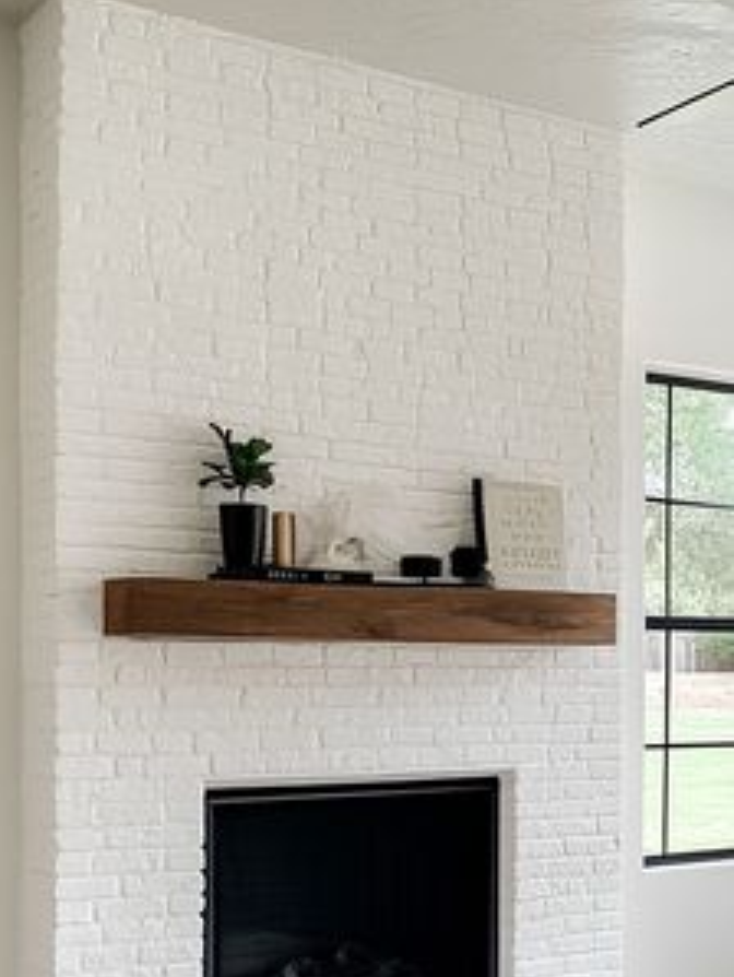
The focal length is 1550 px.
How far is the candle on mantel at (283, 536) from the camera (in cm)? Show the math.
Edges: (283, 510), (283, 568)
True size ≈ 15.0 cm
Size in the image = 568 - 510 = 58 px
Distance from the camera = focal length × true size / size in the image = 1550 × 15.0 / 58 = 400.9 cm
